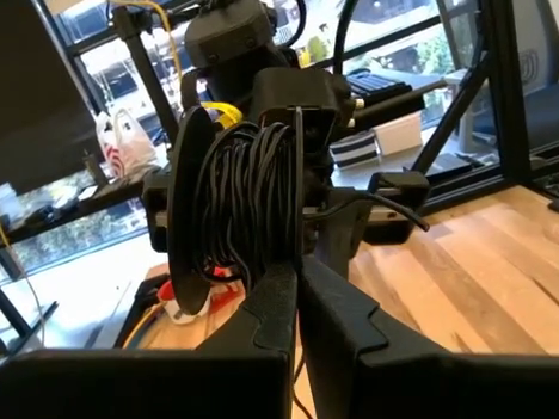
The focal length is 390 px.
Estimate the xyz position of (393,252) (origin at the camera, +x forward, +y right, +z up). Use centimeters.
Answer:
(63.8, 18.2, -7.0)

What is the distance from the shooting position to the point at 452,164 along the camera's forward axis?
784mm

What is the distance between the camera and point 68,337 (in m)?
2.40

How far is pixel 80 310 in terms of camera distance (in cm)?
267.8

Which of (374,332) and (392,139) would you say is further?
(392,139)

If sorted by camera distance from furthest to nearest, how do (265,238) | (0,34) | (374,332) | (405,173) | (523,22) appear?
(0,34), (523,22), (405,173), (265,238), (374,332)

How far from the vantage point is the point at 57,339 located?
241.6 centimetres

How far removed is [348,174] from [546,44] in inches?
58.49

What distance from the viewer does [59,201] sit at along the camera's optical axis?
7.023 ft

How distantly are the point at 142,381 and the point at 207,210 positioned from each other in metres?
0.10

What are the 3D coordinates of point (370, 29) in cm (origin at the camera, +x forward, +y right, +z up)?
(314.2, 72.0, 143.7)

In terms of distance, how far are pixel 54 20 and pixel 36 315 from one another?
2.25 metres

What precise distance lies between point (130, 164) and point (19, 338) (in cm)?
159.7

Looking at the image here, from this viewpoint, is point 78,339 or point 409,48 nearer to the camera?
point 78,339

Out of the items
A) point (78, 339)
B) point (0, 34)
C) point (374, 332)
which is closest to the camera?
point (374, 332)

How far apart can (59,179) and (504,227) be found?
3288mm

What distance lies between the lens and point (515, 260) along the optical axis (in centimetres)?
52.8

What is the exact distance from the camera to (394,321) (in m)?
0.07

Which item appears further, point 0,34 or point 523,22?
point 0,34

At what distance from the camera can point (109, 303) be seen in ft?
8.60

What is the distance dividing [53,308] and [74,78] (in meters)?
1.80

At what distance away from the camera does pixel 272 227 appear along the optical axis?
0.399 ft

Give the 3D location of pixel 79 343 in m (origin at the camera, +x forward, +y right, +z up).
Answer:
(2.303, -1.249, -0.834)
